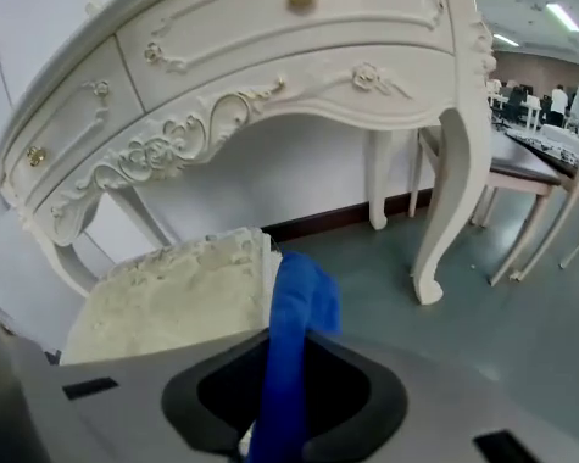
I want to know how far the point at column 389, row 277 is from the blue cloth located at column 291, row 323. The distance of the point at column 389, row 277 from the blue cloth located at column 291, row 323 is about 628 millimeters.
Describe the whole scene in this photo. A gripper holds a piece of blue fabric in front of an ornate cream-coloured table with carved decoration and curved legs. A cream cushioned seat is below the table on the left, and more furniture stands on the green-grey floor to the right. In the far background there is a large room with ceiling lights and some people.
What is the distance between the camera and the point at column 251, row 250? The camera depth at the point at column 251, row 250 is 228 millimeters.
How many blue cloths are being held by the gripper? The gripper is holding one blue cloth.
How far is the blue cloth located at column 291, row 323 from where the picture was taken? The camera sees the blue cloth located at column 291, row 323 at a depth of 95 millimeters.
